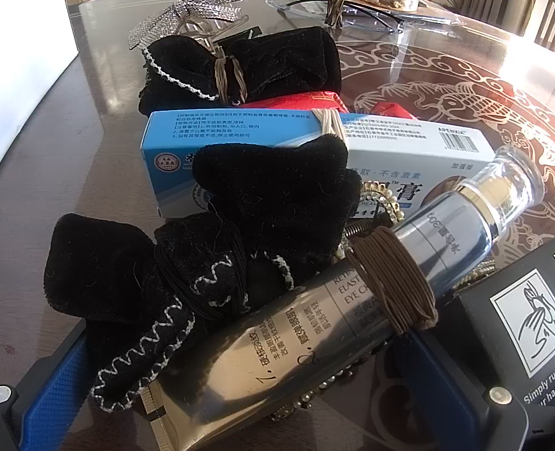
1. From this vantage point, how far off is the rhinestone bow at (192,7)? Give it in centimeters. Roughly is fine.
I'd say 16 cm.
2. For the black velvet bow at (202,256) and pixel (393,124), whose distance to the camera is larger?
The farther one is pixel (393,124).
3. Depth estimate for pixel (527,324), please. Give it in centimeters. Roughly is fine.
Estimated at 8 cm.
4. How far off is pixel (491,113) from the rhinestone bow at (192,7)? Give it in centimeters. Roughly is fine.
About 20 cm, straight-line.
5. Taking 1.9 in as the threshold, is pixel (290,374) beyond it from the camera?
yes
